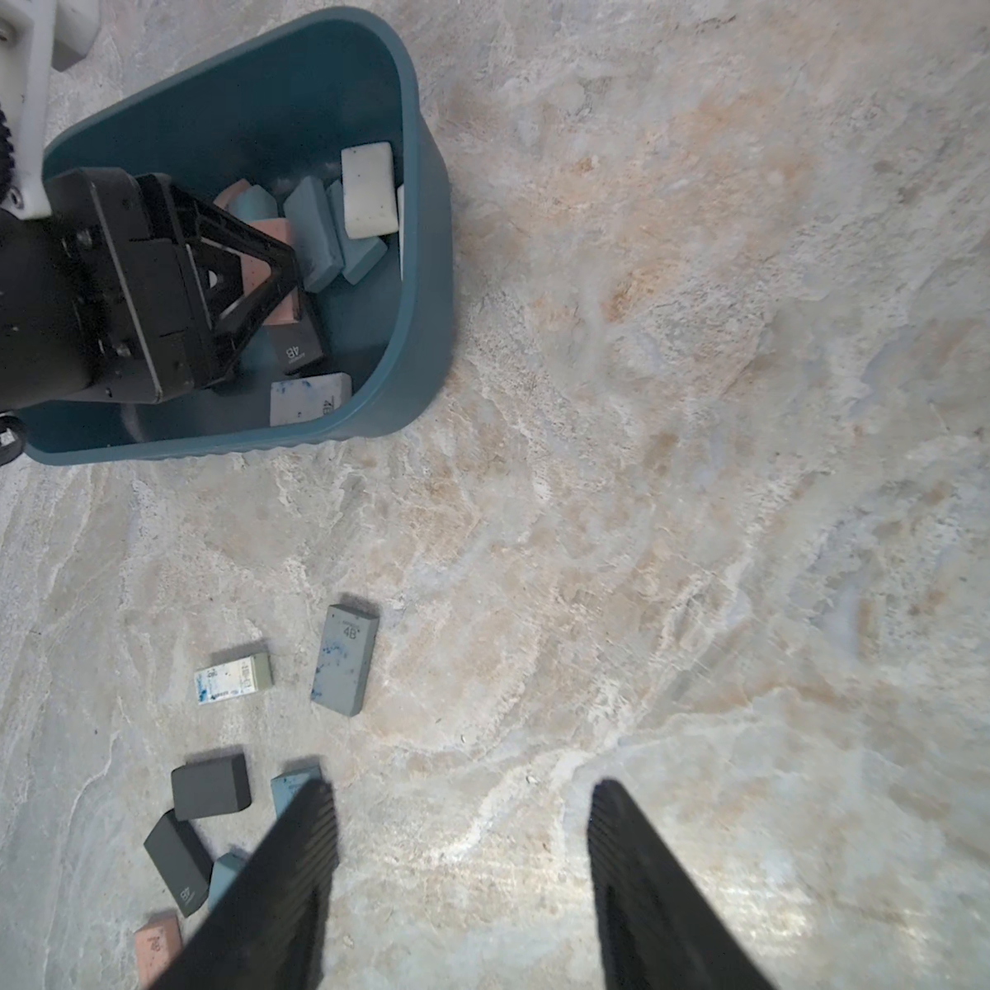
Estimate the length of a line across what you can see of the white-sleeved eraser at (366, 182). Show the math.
Real size ≈ 4.5 cm
Edges: (363, 145), (372, 236)
Size in the image = √((372 - 363)² + (236 - 145)²) = 91 px
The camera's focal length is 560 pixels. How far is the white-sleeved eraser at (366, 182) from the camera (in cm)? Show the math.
Depth = focal length × real size / size in the image = 560 × 4.5 / 91 = 27.7 cm
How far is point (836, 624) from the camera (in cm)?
19.8
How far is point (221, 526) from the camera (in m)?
0.311
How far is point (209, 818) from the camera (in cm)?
29.9
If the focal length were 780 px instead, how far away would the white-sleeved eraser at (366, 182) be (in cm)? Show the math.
Depth = focal length × real size / size in the image = 780 × 4.5 / 91 = 38.6 cm
